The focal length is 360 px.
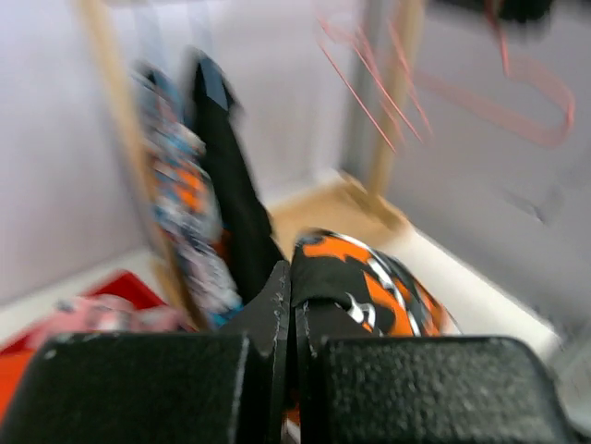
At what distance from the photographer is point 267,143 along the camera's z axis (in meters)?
0.905

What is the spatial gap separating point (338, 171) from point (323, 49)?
0.395 metres

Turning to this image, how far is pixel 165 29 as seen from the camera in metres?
0.613

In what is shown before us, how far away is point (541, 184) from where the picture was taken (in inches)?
27.27

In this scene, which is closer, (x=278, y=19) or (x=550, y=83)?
(x=550, y=83)

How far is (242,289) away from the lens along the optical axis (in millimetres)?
442

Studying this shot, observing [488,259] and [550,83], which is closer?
[550,83]

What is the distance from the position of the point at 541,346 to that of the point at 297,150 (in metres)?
0.707

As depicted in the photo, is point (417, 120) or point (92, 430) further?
point (417, 120)

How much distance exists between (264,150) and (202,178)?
20.59 inches

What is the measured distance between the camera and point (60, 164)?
647 millimetres

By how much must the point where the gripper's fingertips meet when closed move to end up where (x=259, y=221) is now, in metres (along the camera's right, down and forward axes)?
(-0.038, -0.021, 0.306)

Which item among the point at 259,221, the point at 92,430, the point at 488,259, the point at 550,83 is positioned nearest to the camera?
the point at 92,430

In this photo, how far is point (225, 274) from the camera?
0.424 metres

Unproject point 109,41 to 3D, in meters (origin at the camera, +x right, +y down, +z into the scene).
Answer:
(-0.194, -0.197, 0.386)

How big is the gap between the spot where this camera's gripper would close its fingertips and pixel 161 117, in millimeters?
377

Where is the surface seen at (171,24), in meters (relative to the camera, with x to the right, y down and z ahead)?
(-0.203, -0.340, 0.613)

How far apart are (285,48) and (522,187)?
57.4cm

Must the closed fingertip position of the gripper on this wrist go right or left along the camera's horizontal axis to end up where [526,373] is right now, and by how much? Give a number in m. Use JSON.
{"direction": "right", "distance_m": 0.023}

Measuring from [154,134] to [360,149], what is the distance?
74.1 cm

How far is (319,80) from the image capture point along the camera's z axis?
0.885m

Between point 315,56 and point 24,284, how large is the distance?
79.4 cm

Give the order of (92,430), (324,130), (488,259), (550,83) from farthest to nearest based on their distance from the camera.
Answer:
(324,130) → (488,259) → (550,83) → (92,430)

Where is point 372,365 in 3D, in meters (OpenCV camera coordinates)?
(0.007, 0.013, 0.032)

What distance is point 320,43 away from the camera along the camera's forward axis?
0.820 metres

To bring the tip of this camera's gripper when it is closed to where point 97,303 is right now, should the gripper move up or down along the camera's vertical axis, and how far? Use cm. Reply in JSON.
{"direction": "down", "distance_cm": 10.9}

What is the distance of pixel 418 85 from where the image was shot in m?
0.833
